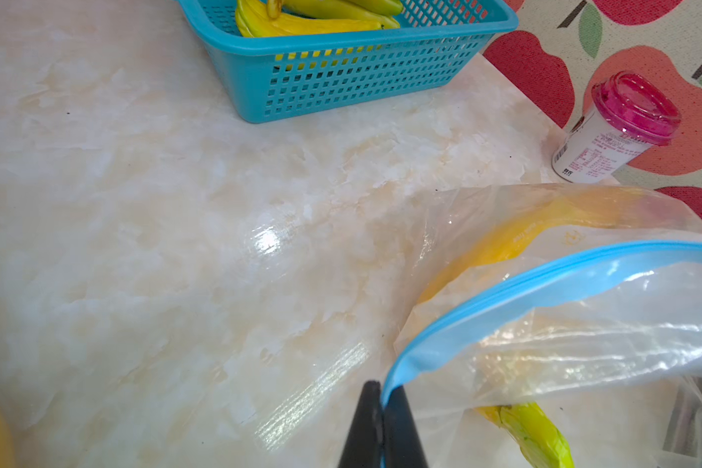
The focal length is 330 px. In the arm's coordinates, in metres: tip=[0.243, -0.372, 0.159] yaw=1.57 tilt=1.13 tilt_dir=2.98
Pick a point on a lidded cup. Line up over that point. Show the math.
Lidded cup: pixel (610, 136)
Spot straight below the gripper: (310, 437)
Gap right in the picture ≈ 0.284 m
Gap up in the picture ≈ 0.259 m
Picture right, in the arm's axes = (cos(yaw), sin(yaw)) = (cos(1.57), sin(1.57)) = (0.001, 1.000)
Picture up, in the arm's axes = (-sin(yaw), cos(yaw)) = (-1.000, 0.001)
Move = gap right × picture right + gap up × picture up = 0.284 × (0.001, 1.000) + 0.259 × (-1.000, 0.001) = (-0.259, 0.284) m
New position = tip + move = (0.243, -0.372) + (-0.259, 0.284) = (-0.016, -0.088) m
Distance to move = √((-0.259)² + 0.284²) = 0.384 m
Lined up before the move (within 0.02 m)? 0.384 ≥ 0.02, so no
